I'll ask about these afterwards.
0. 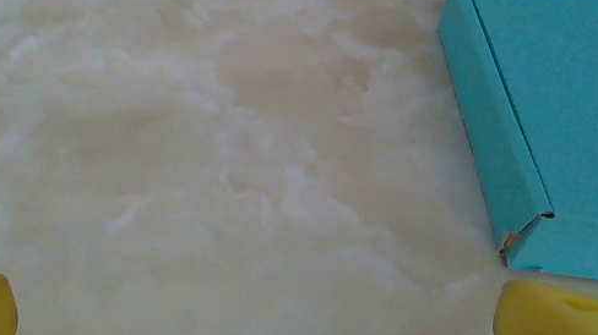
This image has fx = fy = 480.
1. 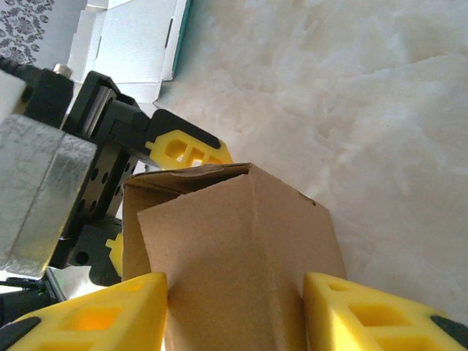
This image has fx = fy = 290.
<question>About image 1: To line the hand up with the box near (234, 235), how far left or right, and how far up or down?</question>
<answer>0.1 cm to the left; 2.0 cm up</answer>
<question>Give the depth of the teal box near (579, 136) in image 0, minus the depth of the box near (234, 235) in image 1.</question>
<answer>8.0 cm</answer>
